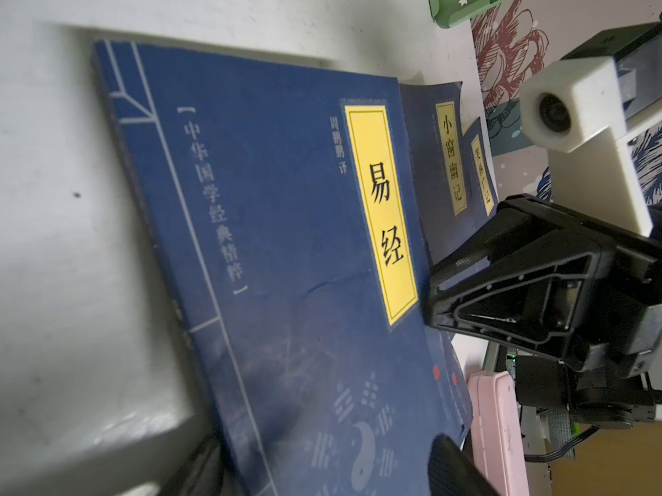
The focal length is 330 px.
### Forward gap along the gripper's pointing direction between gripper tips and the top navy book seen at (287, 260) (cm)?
3.7

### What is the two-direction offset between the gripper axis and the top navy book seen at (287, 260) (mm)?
11 left, then 39 up

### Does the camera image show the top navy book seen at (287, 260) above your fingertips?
yes

